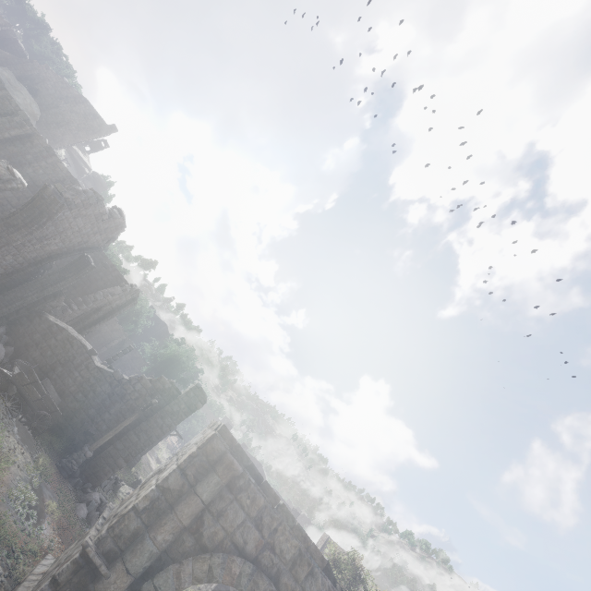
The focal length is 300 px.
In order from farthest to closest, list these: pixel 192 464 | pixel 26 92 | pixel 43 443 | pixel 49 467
pixel 26 92, pixel 43 443, pixel 49 467, pixel 192 464

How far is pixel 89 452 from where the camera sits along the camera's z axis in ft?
46.3

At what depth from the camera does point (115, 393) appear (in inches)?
659

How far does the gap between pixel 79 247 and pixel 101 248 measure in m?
1.14

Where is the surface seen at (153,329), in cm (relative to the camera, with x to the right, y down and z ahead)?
(-2746, 653, 5725)

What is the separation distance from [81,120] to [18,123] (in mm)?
40692

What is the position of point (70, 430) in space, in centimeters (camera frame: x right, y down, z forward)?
(-1184, 712, 1556)

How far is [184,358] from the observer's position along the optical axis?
47531 millimetres

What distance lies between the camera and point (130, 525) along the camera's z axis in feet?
23.6

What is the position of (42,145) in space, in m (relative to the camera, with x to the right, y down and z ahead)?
(-15.79, -9.35, 18.41)

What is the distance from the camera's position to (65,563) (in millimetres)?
6852

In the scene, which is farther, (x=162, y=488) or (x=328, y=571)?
(x=328, y=571)

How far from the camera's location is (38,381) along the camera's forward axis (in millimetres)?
12898

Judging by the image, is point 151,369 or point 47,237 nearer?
point 47,237

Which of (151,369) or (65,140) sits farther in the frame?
(65,140)

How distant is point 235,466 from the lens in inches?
320

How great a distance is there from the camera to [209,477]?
795cm

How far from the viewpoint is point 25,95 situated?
134 ft

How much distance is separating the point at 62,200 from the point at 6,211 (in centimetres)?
935

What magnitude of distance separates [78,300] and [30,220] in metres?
11.1

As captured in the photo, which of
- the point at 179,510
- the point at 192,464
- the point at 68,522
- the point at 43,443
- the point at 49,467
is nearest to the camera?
the point at 179,510

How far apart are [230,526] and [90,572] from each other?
313 cm

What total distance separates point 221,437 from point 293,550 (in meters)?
3.68
